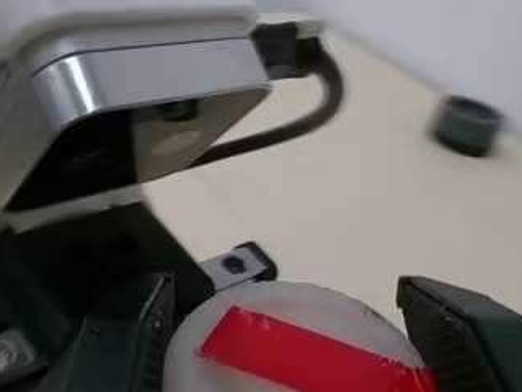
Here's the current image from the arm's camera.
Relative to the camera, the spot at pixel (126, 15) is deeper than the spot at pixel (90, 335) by 2.0 cm.
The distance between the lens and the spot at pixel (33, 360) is 12.2 cm.
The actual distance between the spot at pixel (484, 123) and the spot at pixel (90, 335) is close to 56.2 cm.
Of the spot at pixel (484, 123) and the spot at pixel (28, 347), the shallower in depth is the spot at pixel (28, 347).
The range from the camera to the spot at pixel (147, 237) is 14.9 cm.
